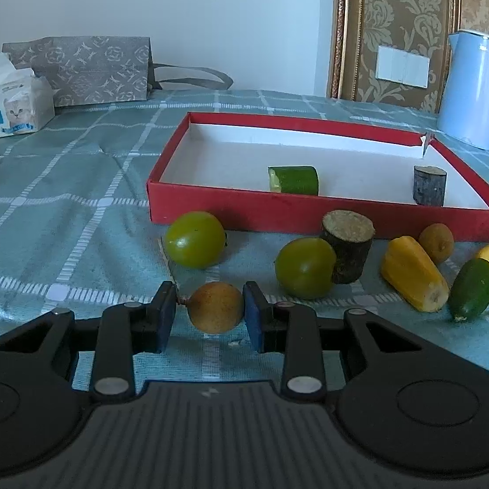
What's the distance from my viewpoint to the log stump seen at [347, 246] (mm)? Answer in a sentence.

In this image, the depth of the log stump seen at [347, 246] is roughly 174mm.

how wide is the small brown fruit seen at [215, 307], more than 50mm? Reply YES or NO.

NO

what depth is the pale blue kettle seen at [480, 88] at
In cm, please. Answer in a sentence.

The pale blue kettle seen at [480, 88] is at a depth of 44.3cm.

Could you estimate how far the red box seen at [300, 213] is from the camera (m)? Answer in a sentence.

From the viewpoint of this photo, the red box seen at [300, 213] is 0.219m away.

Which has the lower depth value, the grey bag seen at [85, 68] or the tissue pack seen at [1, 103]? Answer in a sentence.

Weighing the grey bag seen at [85, 68] against the tissue pack seen at [1, 103] for camera distance, the nearer is the tissue pack.

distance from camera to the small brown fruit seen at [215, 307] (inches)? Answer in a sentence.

The small brown fruit seen at [215, 307] sits 5.3in from the camera.

